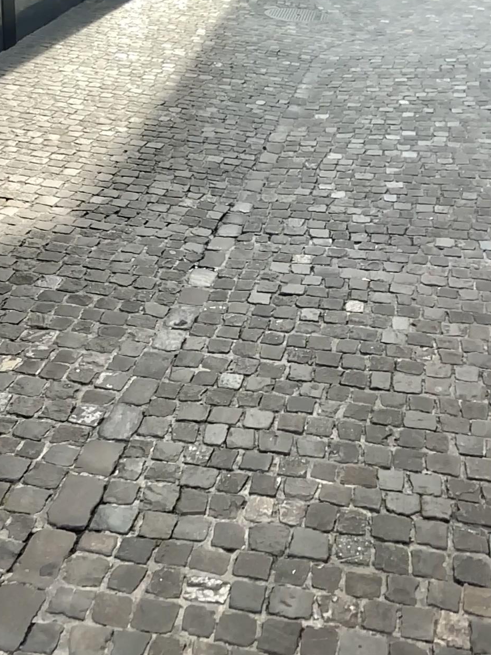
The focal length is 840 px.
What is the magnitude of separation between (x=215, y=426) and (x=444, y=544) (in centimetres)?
80

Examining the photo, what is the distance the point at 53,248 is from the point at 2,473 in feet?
4.92

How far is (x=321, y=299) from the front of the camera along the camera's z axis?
133 inches

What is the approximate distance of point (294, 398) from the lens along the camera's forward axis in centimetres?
278

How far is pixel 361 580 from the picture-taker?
2086mm

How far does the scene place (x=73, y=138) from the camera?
4919 millimetres

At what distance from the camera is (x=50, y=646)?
189cm

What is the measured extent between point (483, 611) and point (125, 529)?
92 cm

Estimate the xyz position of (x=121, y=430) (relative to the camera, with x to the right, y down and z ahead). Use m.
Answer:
(-0.39, 0.32, 2.62)

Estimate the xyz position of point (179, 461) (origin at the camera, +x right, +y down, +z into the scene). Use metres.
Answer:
(-0.19, 0.40, 2.49)

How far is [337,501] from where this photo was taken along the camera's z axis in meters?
2.34

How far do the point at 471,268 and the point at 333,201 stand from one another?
925 mm

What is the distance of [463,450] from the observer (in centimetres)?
254

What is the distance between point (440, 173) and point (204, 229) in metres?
1.48

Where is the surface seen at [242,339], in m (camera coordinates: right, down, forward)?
(-0.01, 0.04, 3.10)

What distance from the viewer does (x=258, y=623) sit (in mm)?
1966

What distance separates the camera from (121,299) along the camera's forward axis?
10.9ft
